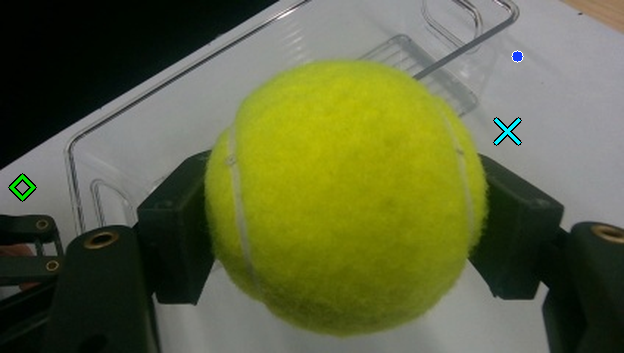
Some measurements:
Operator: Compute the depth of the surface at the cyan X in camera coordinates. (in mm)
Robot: 218 millimetres
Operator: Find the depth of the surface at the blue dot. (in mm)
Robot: 243 millimetres
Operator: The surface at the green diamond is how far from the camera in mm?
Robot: 298 millimetres
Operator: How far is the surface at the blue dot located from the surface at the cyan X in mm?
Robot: 70 millimetres
